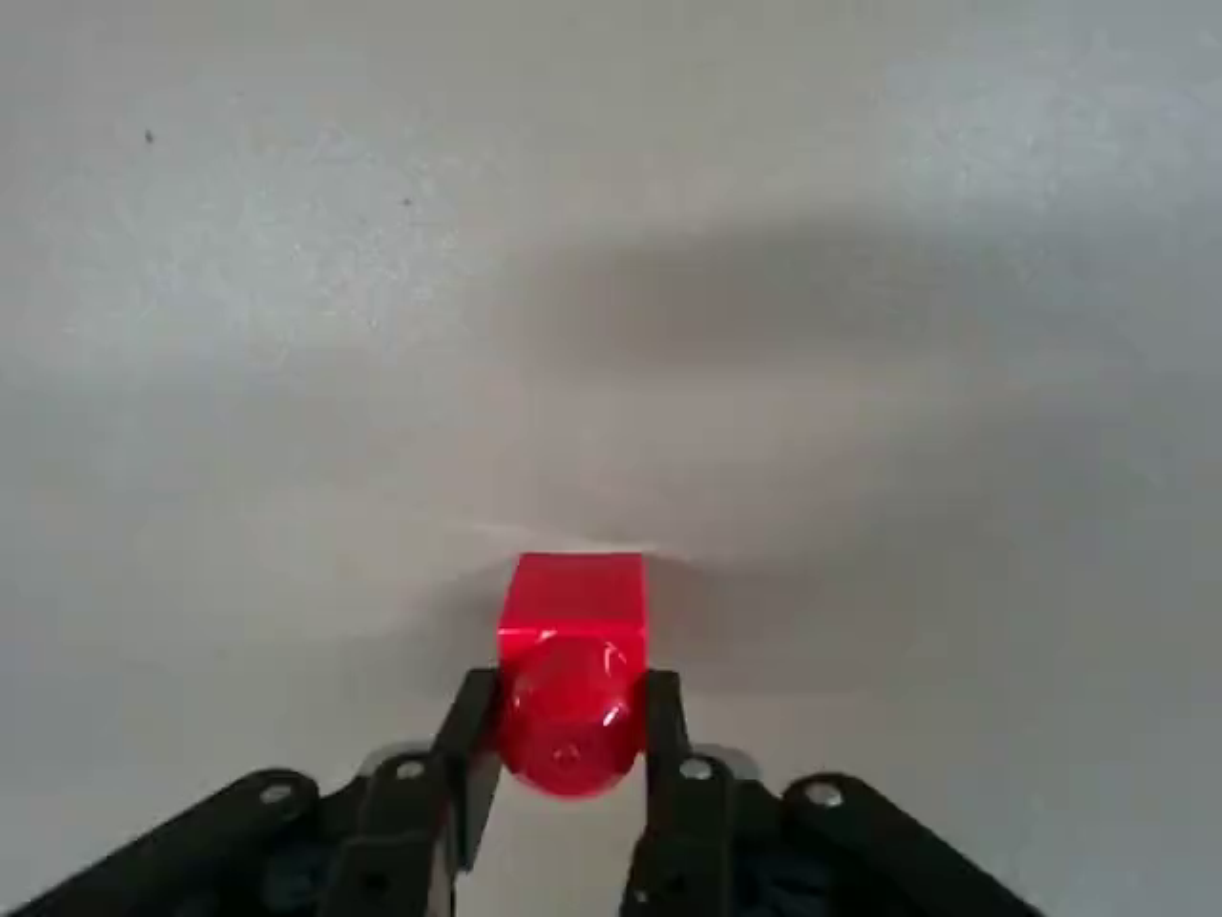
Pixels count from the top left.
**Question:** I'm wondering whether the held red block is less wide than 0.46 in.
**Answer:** no

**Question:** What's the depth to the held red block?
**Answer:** 5.8 in

